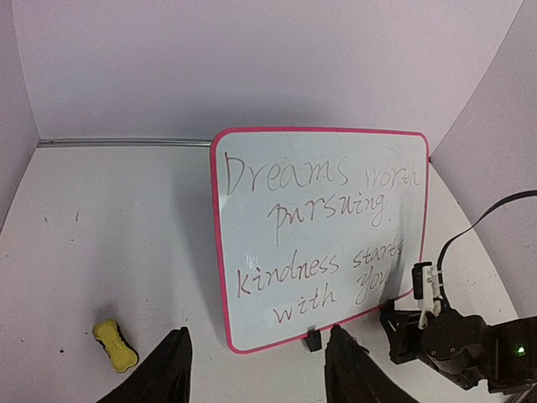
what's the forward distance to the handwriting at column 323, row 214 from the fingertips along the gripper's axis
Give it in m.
approx. 0.247 metres
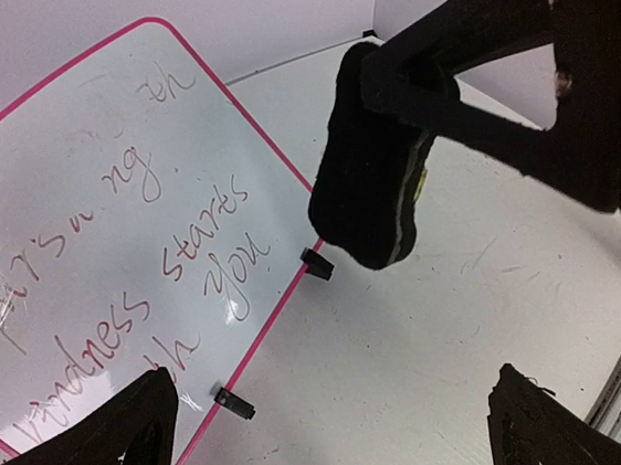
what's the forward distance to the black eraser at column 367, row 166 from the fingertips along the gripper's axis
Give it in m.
approx. 0.048 metres
